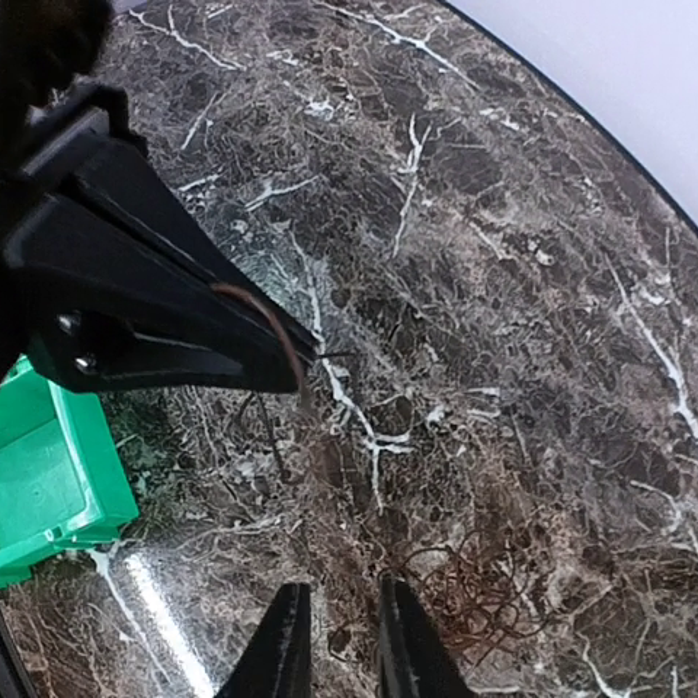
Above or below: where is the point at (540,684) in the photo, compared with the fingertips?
The point at (540,684) appears below the fingertips in the photo.

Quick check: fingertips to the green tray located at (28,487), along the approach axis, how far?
About 0.188 m along the axis.

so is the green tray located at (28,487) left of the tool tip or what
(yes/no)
Yes

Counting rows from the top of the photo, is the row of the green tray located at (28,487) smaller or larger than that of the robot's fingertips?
The row number is smaller for the green tray located at (28,487).

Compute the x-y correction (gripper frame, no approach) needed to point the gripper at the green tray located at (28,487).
It's 0.249 m to the left and 0.153 m down in the gripper's frame.

